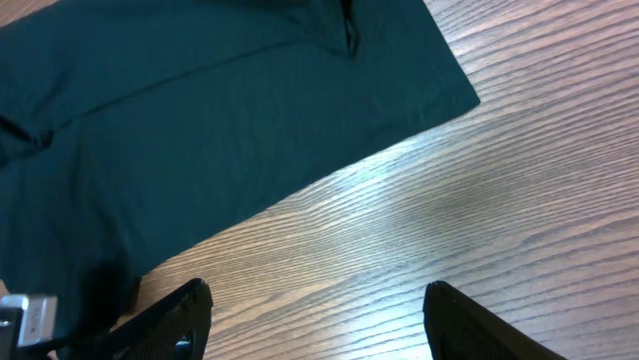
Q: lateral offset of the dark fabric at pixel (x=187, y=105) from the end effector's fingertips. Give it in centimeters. left by 13.3cm
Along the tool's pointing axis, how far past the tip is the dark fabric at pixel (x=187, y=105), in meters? 0.257m
